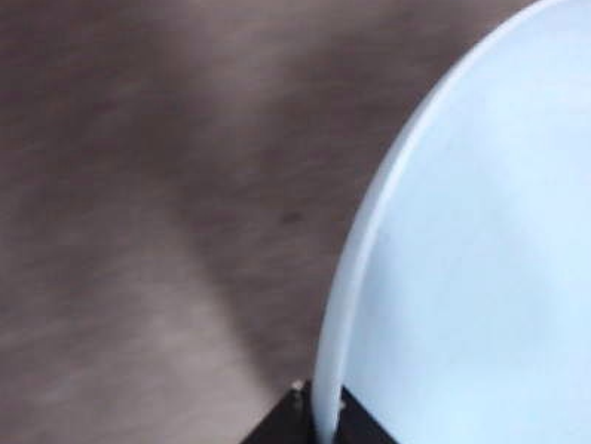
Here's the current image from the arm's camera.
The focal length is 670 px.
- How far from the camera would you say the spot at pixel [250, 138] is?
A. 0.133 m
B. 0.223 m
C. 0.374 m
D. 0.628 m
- B. 0.223 m
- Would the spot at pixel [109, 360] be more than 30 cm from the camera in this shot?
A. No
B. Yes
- A. No
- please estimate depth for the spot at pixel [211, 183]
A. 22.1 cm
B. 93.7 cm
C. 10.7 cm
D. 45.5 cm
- A. 22.1 cm
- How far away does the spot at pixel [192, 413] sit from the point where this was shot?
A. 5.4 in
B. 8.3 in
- B. 8.3 in
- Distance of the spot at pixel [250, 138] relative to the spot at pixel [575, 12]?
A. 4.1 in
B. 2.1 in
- A. 4.1 in
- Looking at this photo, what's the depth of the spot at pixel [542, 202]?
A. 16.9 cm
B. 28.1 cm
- A. 16.9 cm
